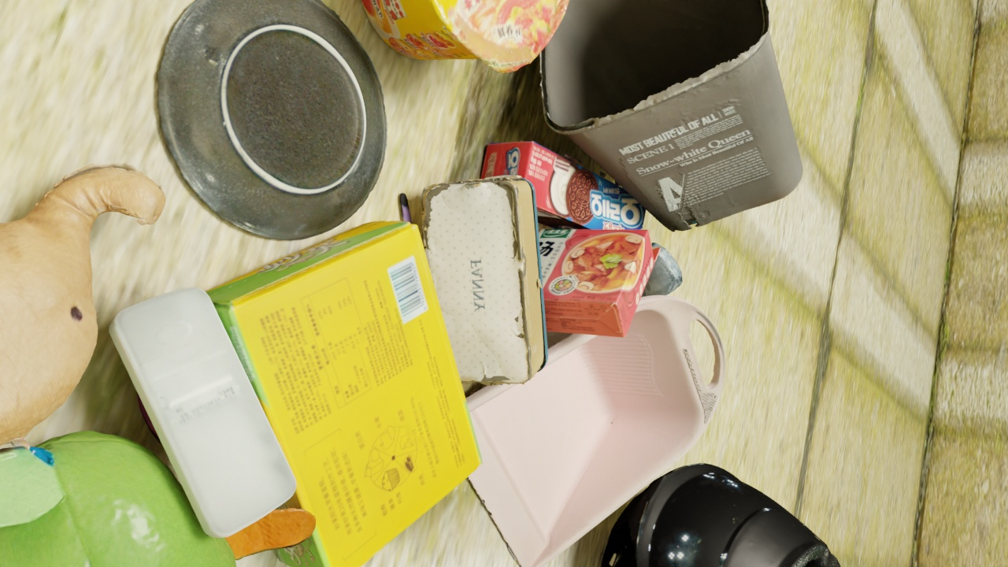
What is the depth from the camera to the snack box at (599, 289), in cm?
66.7
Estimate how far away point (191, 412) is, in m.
0.392
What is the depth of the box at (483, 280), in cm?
59.9
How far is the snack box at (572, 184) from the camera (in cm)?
71.5
